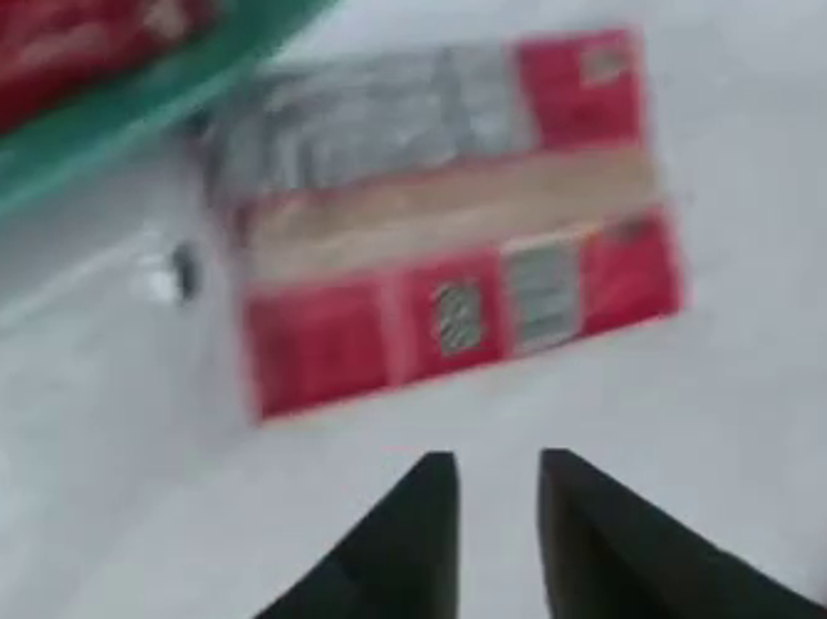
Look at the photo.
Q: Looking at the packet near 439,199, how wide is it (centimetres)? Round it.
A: roughly 10 centimetres
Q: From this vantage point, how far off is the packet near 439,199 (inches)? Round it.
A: 10 inches from the camera.
